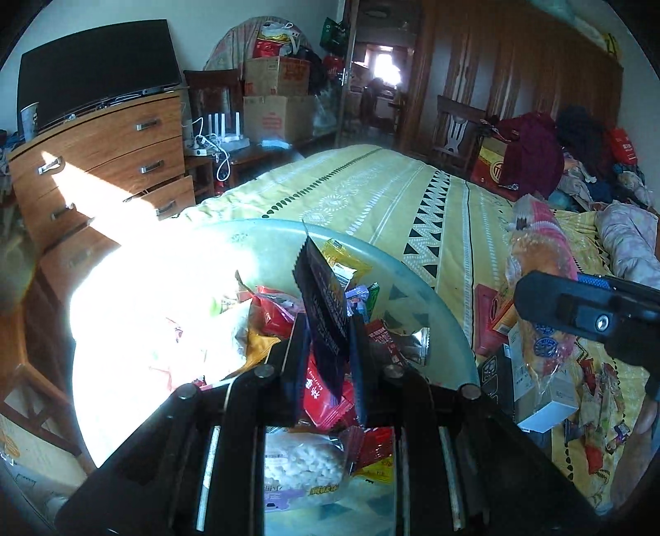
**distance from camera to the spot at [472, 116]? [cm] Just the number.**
145.4

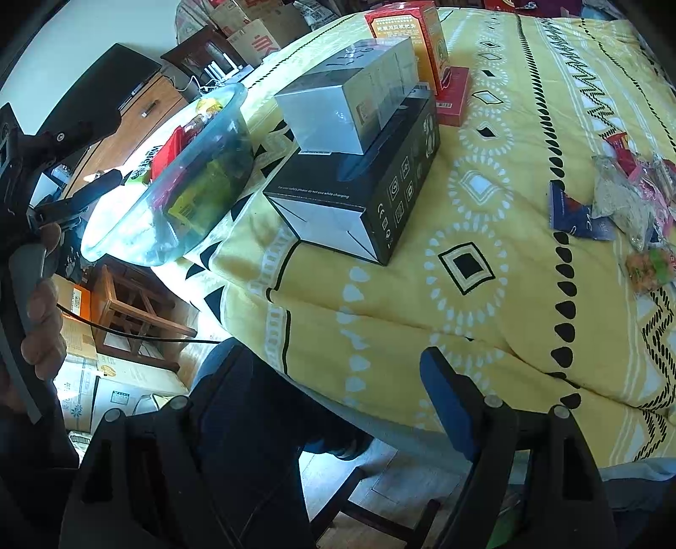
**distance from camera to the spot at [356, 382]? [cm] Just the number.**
20.2

